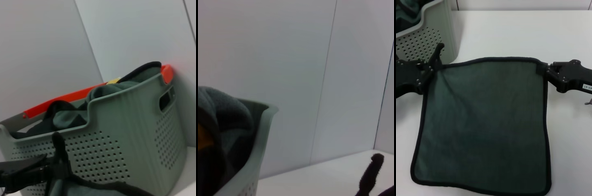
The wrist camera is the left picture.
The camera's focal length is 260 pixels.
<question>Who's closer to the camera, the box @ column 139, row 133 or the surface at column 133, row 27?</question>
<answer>The box @ column 139, row 133.</answer>
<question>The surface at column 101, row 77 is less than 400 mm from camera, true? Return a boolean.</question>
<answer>False</answer>
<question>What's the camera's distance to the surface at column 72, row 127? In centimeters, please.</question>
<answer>42.6 cm.</answer>
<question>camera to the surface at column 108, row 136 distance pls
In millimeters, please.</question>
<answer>405 mm.</answer>
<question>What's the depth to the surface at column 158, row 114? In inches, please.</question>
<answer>16.9 in.</answer>
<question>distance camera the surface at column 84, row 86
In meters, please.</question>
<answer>0.858 m.</answer>
